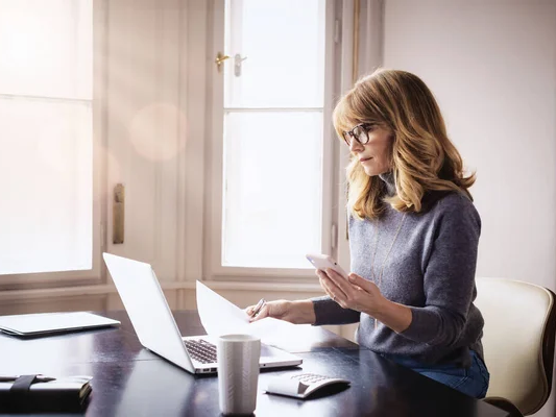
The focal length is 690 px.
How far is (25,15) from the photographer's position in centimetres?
270

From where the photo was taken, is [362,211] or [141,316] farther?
[362,211]

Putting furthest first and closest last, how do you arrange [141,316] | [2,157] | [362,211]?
[2,157] > [362,211] > [141,316]

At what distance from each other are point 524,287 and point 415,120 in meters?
0.62

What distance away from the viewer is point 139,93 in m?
2.87

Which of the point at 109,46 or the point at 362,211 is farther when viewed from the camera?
the point at 109,46

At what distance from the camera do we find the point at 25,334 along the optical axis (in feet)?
5.83

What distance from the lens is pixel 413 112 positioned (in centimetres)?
182

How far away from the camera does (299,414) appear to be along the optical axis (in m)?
1.18

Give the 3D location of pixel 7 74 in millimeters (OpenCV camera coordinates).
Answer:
(-1058, -525, 2674)

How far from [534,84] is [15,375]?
198cm

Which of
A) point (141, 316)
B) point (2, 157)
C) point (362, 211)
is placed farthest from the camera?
point (2, 157)

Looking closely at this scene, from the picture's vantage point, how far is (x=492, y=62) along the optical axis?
265 cm

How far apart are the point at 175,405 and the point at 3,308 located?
5.51 ft

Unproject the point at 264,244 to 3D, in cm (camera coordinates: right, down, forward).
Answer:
(-6, 16, 307)

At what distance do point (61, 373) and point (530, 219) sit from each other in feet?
5.72

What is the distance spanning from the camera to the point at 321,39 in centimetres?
300

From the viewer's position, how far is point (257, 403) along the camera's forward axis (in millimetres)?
1229

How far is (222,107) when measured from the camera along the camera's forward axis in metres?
2.97

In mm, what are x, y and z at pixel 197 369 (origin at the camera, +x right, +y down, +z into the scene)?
(-165, 332, 1413)

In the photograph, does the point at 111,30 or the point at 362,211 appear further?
the point at 111,30

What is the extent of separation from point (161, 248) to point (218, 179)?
39 centimetres

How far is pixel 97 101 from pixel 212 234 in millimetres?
738
